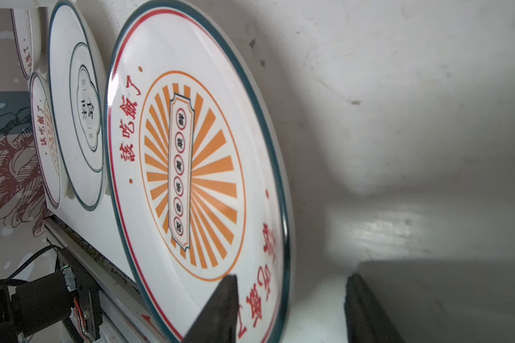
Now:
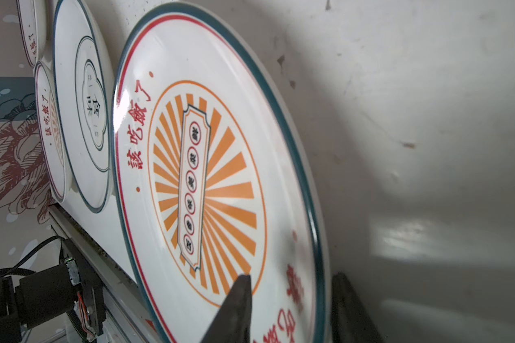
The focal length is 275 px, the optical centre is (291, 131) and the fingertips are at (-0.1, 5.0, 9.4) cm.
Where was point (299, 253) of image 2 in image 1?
[271, 211]
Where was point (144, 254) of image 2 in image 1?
[138, 243]
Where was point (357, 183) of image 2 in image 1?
[318, 143]
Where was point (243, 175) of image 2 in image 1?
[223, 150]
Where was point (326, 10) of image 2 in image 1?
out of view
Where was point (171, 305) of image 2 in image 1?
[164, 288]
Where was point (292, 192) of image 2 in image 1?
[263, 158]
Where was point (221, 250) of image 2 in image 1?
[208, 225]
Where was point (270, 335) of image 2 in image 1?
[251, 294]
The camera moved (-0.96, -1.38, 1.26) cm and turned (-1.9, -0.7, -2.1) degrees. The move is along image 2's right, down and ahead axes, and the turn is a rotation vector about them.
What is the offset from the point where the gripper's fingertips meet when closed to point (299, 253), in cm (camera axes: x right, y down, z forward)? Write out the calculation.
Same point in image 1: (271, 211)
Lens distortion: small
With the camera's turn undone = (271, 211) rotated by (1.9, 0.7, 2.1) degrees = (272, 200)
Shift in y = 200 - 253 = -53 px
Pixels from centre = 200 - 131 = 69 px
Depth = (focal length * move down - pixels from centre * move ahead) / shift = (275 * (-1.38) - 69 * 1.26) / (-53) = (-379.5 - 86.94) / (-53) = -466.44 / (-53) = 8.8 cm
Right of the camera ≈ 0.3 cm
Down from the camera ≈ 3.7 cm
From the fingertips = (right, down, depth) - fingertips = (0.3, 3.7, 8.8) - (-0.1, 5.0, 9.4) = (0.4, -1.3, -0.6) cm
Would the fingertips close on that exact spot? maybe
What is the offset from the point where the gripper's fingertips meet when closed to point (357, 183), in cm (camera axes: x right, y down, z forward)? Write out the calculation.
Same point in image 1: (318, 143)
Lens distortion: small
With the camera's turn undone = (318, 143) rotated by (1.9, 0.7, 2.1) degrees = (321, 135)
Shift in y = 135 - 183 = -48 px
Pixels from centre = 135 - 131 = 4 px
Depth = (focal length * move down - pixels from centre * move ahead) / shift = (275 * (-1.38) - 4 * 1.26) / (-48) = (-379.5 - 5.04) / (-48) = -384.54 / (-48) = 8.0 cm
Right of the camera = (x - centre x) * depth / focal length = (357 - 291) * 8.0 / 275 = 1.9 cm
Down from the camera = (y - centre y) * depth / focal length = (183 - 131) * 8.0 / 275 = 1.5 cm
From the fingertips = (right, down, depth) - fingertips = (1.9, 1.5, 8.0) - (-0.1, 5.0, 9.4) = (2.0, -3.5, -1.4) cm
Would the fingertips close on that exact spot? no
